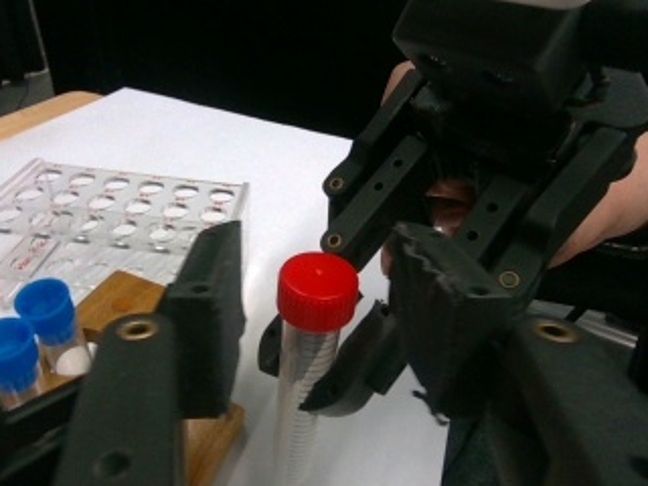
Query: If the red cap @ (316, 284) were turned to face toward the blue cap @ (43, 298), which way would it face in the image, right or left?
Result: Left
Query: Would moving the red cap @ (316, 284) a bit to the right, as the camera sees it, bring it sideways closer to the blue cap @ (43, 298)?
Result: No
